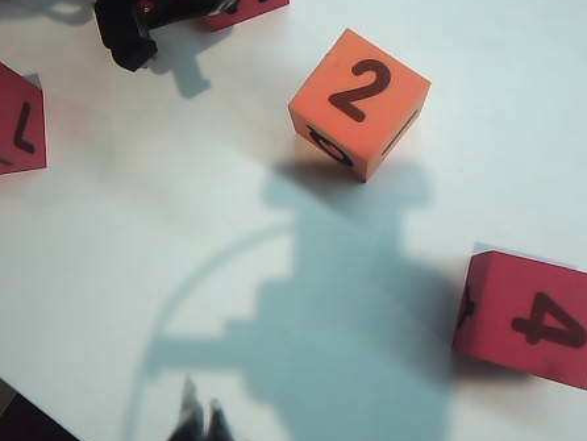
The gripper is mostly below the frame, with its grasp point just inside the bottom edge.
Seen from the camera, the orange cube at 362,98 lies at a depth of 29.5 centimeters.
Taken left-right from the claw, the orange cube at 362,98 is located 5.5 centimeters right.
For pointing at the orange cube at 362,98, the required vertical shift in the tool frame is down.
